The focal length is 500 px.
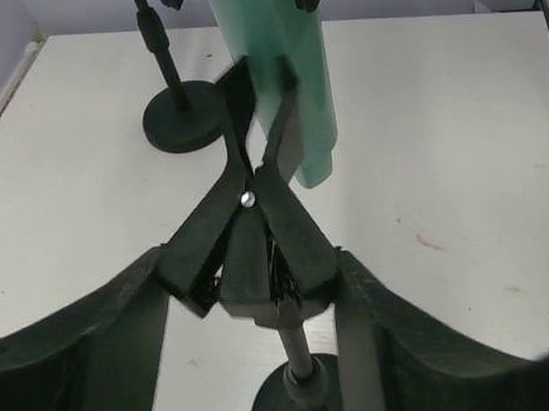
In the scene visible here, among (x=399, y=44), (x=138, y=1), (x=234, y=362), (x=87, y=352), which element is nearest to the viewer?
(x=87, y=352)

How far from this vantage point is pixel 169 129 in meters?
0.581

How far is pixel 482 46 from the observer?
60.3cm

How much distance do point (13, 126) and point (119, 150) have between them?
6.83 inches

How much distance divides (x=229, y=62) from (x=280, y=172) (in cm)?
54.3

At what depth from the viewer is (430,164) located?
1.688ft

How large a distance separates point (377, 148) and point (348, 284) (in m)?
0.438

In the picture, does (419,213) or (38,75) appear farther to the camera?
(38,75)

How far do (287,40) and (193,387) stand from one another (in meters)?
0.344

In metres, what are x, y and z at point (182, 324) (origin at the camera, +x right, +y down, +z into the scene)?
(-0.084, 0.109, 0.453)

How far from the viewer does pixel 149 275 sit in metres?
0.122

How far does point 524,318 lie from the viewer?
0.411 meters

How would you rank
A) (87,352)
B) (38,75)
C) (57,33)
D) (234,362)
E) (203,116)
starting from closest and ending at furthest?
(87,352) → (234,362) → (203,116) → (38,75) → (57,33)

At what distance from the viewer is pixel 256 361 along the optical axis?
0.424m

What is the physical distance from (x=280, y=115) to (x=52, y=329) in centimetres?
9.6

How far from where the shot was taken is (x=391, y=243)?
468 millimetres

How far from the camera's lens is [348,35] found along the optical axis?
0.650 metres

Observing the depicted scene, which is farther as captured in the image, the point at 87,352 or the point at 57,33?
the point at 57,33

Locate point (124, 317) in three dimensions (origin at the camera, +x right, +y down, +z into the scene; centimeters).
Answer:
(-3.1, 2.3, 10.1)

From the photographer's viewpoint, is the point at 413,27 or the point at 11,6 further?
the point at 11,6

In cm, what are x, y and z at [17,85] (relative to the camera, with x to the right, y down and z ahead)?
(-37.2, -17.4, 70.6)

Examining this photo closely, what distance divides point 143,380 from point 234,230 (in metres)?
0.042

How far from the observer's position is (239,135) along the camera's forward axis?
0.138m
